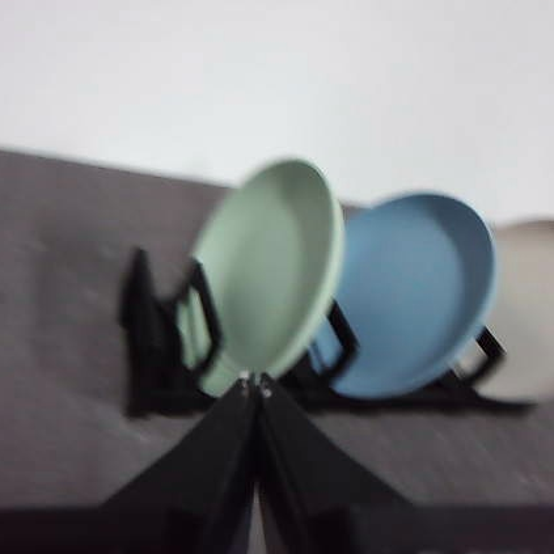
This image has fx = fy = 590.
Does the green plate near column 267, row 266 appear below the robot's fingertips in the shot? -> No.
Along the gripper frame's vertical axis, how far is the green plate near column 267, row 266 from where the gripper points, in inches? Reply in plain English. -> The up/down move of the end effector in its own frame that lines it up with the green plate near column 267, row 266 is 4 inches down.
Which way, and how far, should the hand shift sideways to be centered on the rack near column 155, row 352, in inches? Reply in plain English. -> To be in line with the rack near column 155, row 352, the fingertips should slide 3 inches left.
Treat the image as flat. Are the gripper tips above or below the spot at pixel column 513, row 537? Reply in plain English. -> In the image, the gripper tips are above the spot at pixel column 513, row 537.
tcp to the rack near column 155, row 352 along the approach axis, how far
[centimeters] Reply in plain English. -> Along the tool axis, the rack near column 155, row 352 sits beyond the tool tip by 25 centimeters.
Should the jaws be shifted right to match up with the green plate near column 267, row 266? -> yes
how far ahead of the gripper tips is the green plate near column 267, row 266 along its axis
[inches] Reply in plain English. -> Along the gripper's pointing direction, the green plate near column 267, row 266 lies ahead of the fingertips by 14 inches.
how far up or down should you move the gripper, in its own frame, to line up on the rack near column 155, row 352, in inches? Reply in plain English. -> The up/down move of the end effector in its own frame that lines it up with the rack near column 155, row 352 is 5 inches down.
